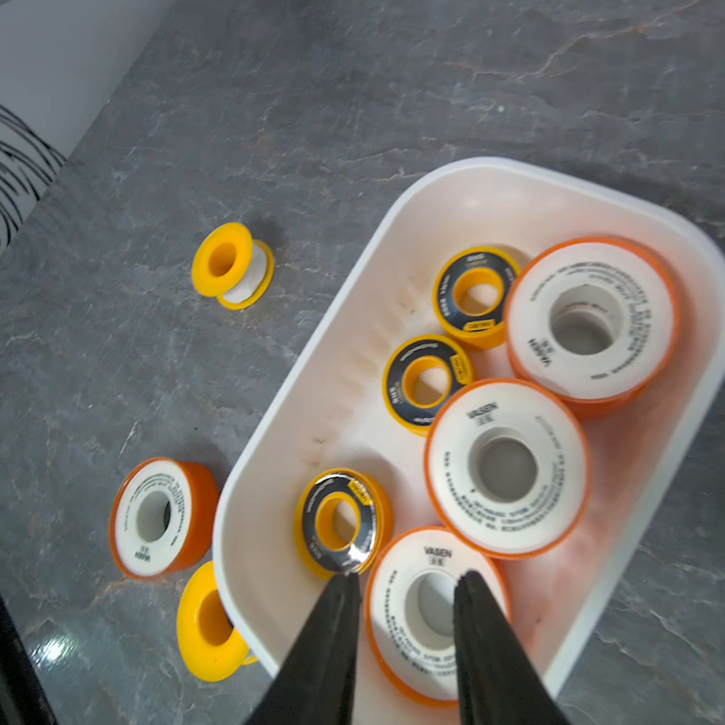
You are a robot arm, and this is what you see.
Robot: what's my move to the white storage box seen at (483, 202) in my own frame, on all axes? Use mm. right 41, up 61, forward 170
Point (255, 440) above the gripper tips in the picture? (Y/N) Y
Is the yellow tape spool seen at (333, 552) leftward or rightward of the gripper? left
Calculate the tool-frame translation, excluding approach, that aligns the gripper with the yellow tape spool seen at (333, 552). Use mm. left 40, down 99
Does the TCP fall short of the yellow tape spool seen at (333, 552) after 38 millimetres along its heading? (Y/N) Y
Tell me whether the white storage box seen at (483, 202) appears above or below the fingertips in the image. above
